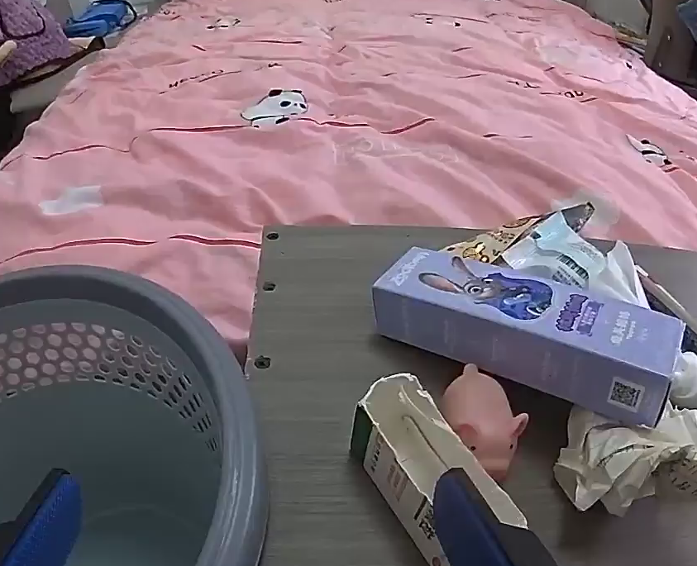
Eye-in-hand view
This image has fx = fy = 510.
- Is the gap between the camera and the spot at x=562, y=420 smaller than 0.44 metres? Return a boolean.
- True
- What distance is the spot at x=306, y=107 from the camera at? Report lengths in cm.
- 66.2 centimetres.
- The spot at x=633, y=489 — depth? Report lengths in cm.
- 16.3 centimetres.
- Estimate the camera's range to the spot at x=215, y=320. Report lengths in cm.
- 40.6 centimetres.
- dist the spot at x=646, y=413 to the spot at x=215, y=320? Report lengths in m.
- 0.325 metres.
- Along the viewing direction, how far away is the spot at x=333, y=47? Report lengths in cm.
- 96.5 centimetres.
